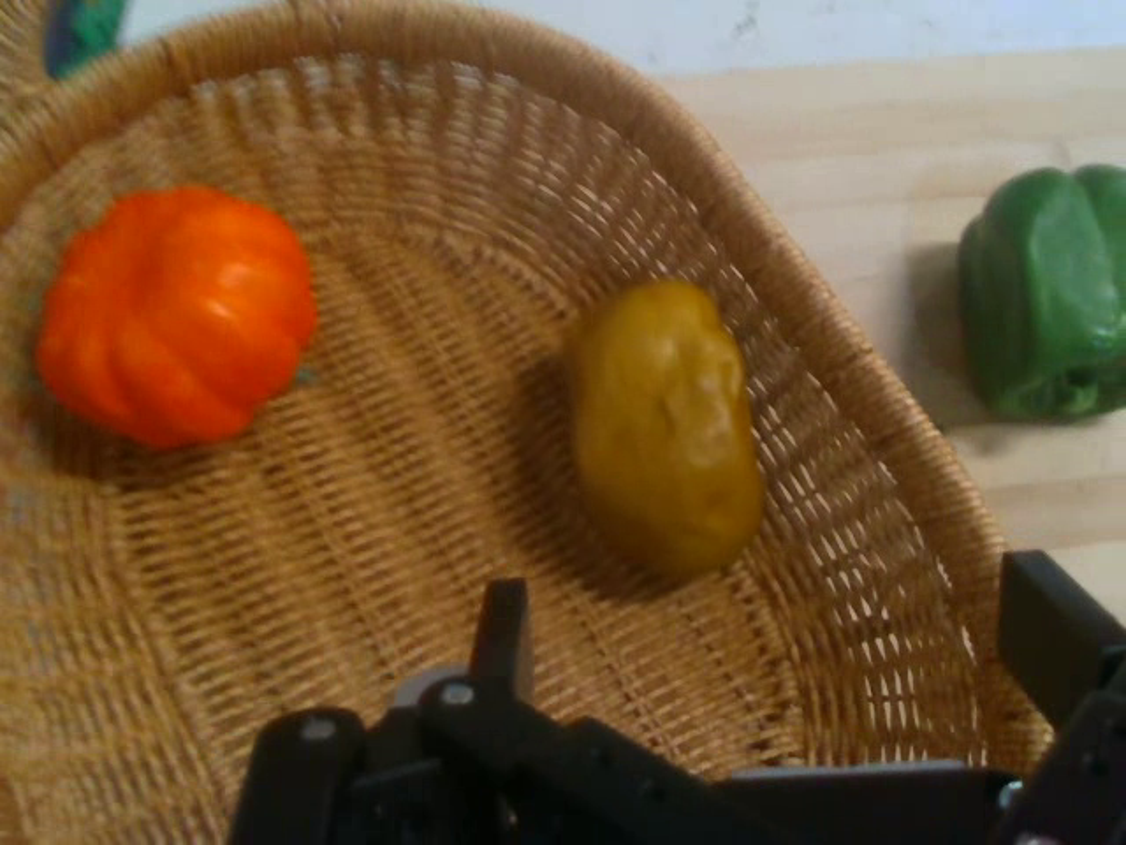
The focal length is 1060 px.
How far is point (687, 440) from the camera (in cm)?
31.2
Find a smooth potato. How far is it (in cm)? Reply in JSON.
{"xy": [667, 430], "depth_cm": 31.3}
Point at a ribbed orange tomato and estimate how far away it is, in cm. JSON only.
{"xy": [171, 314], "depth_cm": 30.7}
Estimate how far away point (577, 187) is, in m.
0.382
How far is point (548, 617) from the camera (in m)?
0.343
